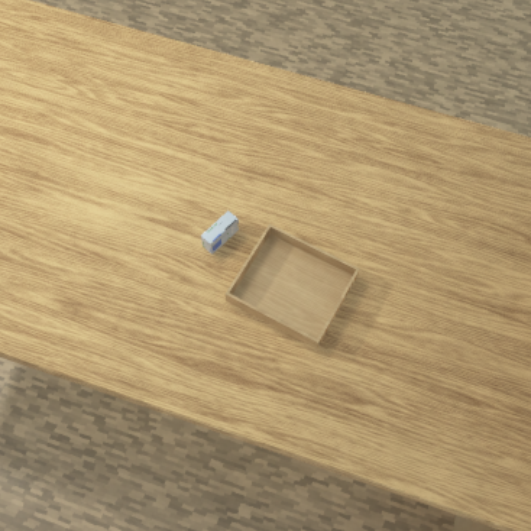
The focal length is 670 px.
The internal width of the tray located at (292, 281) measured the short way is 11 cm.
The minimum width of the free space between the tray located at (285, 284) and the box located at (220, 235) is 4 cm.
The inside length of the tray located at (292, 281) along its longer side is 13 cm.
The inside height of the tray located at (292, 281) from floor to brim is 2 cm.
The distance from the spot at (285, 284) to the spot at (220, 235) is 11 cm.
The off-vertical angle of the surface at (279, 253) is 90°.
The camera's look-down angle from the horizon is 65°.
